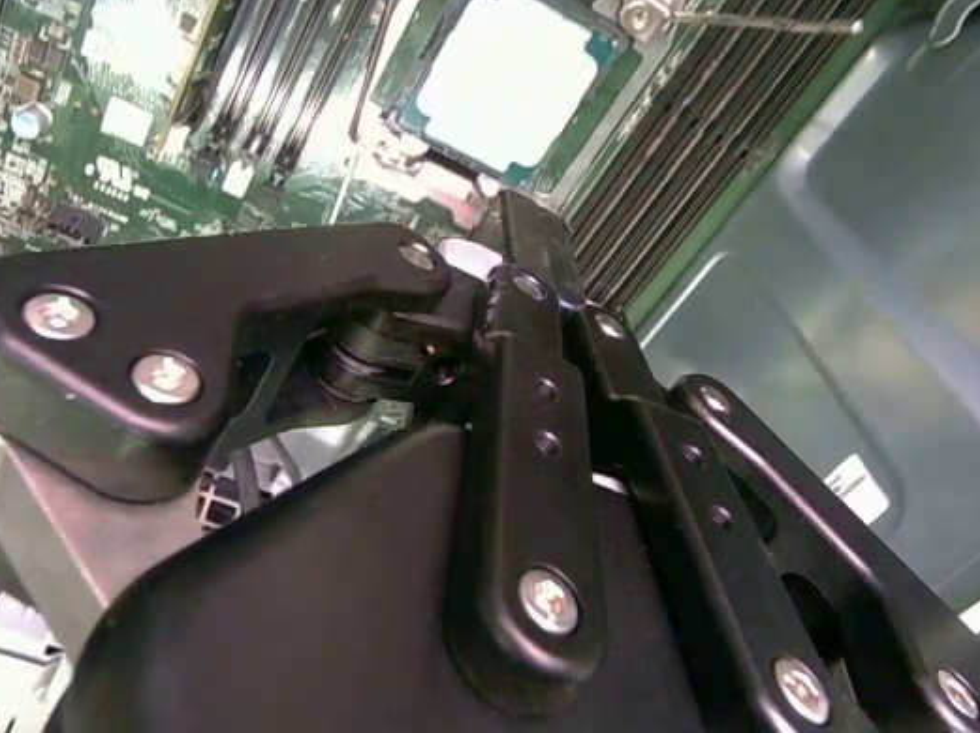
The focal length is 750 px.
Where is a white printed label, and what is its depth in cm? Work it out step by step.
Location: (851, 480)
Opposite edges: (838, 466), (882, 512)
Size in the image = √((882 - 838)² + (512 - 466)²) = 64 px
Physical size ≈ 1.4 cm
Distance = focal length · physical size / size in the image = 750 · 1.4 / 64 = 16.4 cm
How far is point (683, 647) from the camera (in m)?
0.073
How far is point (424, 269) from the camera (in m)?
0.112
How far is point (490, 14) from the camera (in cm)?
21.0
